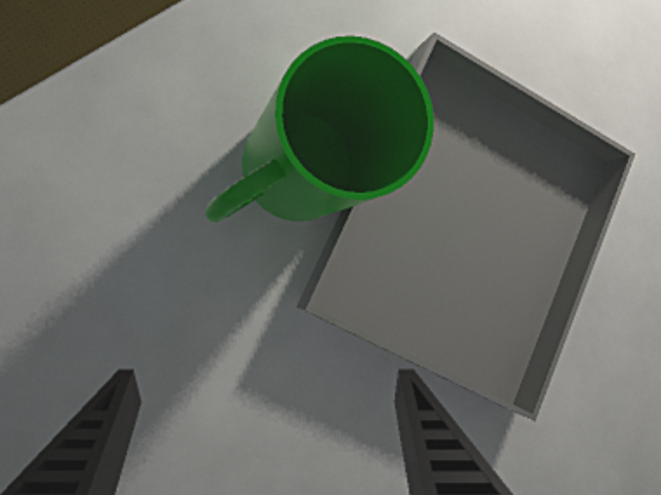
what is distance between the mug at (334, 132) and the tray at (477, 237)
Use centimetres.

About 12.0 centimetres

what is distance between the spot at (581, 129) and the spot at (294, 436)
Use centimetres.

About 27.7 centimetres

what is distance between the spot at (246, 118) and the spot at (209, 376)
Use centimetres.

About 15.9 centimetres

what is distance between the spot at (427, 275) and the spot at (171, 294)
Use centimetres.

About 16.3 centimetres

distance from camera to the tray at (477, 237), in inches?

About 14.7 inches

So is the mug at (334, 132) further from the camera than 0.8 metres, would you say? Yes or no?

No

